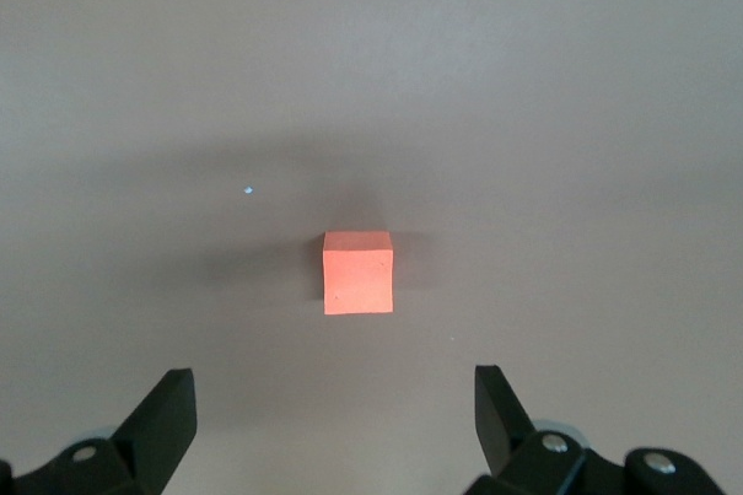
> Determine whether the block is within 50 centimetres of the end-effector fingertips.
yes
